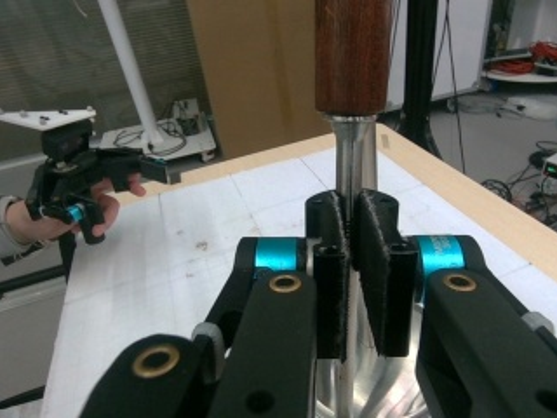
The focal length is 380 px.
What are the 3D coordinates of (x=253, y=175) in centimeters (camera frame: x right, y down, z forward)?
(-4.2, -5.9, 66.5)

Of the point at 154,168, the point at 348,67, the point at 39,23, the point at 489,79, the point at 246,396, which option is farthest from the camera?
the point at 489,79

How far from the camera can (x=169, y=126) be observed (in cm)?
238.6

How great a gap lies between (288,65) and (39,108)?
152.7 cm

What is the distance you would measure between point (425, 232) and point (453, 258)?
16.68 inches

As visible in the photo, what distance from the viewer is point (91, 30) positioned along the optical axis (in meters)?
2.232

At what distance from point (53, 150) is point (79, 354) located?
214 millimetres

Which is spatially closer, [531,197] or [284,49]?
[531,197]

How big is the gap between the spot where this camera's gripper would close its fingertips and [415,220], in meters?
0.411

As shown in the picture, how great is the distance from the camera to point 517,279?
0.377 meters

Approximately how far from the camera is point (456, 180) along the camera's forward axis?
0.580 m

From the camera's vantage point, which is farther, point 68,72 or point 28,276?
point 68,72

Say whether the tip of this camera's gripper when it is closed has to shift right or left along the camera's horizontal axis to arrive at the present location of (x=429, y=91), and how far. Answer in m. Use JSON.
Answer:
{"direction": "right", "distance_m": 0.565}

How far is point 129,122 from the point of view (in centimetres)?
252.2

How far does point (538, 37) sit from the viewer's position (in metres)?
2.361

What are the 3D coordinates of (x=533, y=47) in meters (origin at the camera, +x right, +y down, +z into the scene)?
(1.670, -1.056, 2.327)

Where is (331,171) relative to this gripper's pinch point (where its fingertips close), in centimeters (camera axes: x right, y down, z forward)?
(7.2, -6.9, 51.9)

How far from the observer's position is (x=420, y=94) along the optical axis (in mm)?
1404

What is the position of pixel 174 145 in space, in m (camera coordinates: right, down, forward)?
(-0.573, -0.356, 2.172)

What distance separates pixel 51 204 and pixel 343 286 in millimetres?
401

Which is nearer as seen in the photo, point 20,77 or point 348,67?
point 348,67

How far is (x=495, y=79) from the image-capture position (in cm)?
238.6

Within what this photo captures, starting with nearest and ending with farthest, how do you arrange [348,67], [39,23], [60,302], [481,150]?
[348,67]
[60,302]
[481,150]
[39,23]

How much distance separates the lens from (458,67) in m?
2.312

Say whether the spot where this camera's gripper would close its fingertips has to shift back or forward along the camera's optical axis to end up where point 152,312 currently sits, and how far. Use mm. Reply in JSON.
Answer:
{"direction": "forward", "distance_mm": 318}

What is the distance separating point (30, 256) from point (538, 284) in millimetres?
1855

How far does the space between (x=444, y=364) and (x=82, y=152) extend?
47.2cm
